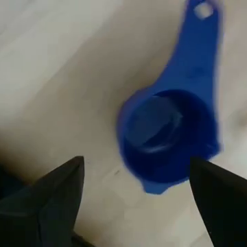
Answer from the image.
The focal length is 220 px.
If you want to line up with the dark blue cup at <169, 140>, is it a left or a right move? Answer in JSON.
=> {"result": "right"}
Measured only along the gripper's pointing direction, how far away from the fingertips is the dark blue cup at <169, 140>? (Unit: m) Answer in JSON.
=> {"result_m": 0.083}
